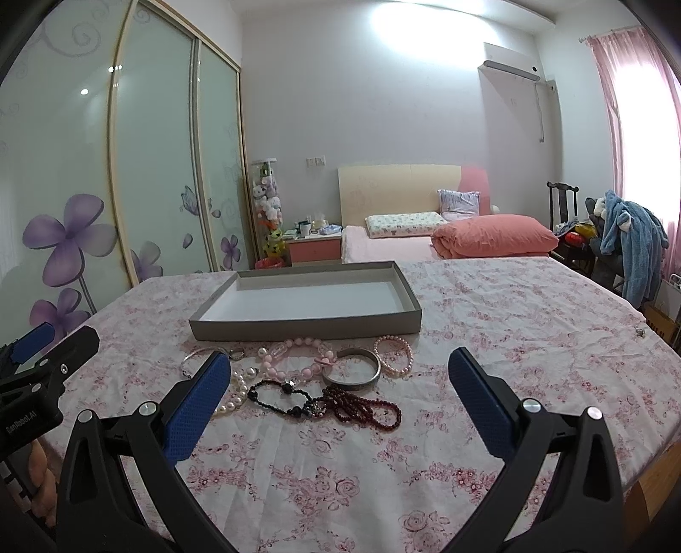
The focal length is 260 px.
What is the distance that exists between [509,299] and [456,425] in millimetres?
285

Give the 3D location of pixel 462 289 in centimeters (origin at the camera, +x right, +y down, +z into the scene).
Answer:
(21.9, 2.5, 43.4)

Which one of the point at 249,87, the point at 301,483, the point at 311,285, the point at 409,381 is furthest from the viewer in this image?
the point at 249,87

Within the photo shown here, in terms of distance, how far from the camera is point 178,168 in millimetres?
1274

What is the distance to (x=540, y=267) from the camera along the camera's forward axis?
1.632 feet

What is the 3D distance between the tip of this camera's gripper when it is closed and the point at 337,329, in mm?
199

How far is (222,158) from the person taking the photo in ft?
6.004

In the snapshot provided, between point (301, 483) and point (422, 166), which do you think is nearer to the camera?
point (301, 483)

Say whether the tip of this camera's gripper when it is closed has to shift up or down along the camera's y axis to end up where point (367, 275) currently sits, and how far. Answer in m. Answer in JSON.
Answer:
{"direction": "up", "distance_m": 0.037}

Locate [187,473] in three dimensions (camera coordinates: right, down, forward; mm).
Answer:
(-130, 167, 145)

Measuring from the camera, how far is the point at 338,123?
7.023 ft

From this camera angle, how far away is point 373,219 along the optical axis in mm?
2171

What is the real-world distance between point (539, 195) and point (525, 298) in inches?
112.82

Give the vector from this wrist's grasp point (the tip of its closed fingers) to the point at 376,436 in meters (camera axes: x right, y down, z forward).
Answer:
(0.030, 0.099, 0.061)

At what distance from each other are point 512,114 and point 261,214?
9.366 ft

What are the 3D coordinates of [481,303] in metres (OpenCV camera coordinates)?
(0.230, 0.044, 0.382)

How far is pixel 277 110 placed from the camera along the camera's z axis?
2091mm

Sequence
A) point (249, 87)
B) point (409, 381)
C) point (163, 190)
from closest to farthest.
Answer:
point (409, 381)
point (163, 190)
point (249, 87)

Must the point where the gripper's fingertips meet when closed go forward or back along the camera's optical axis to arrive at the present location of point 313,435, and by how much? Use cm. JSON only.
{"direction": "forward", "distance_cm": 6.7}

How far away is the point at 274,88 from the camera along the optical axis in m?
2.008

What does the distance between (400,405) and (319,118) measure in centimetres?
248.9

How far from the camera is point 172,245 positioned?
125.9cm

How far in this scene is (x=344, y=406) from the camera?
223 millimetres

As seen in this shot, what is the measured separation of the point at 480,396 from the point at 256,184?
7.870 feet

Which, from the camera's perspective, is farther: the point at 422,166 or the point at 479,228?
the point at 422,166

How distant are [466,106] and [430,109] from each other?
1.349 feet

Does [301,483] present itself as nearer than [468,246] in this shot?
Yes
